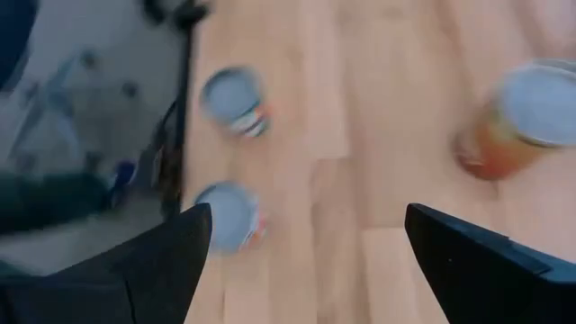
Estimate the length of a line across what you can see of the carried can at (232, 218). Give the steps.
Actual size ≈ 6.4 cm
Edge pixels: (220, 182), (242, 247)
Apparent size = √((242 - 220)² + (247 - 182)²) = 69 px
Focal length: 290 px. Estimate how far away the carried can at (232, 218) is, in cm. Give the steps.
Depth = focal length · actual size / apparent size = 290 · 6.4 / 69 = 26.9 cm
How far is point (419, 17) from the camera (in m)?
0.358
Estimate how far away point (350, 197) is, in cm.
30.4
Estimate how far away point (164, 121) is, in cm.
36.7
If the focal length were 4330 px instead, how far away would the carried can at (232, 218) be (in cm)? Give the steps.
Depth = focal length · actual size / apparent size = 4330 · 6.4 / 69 = 401.6 cm
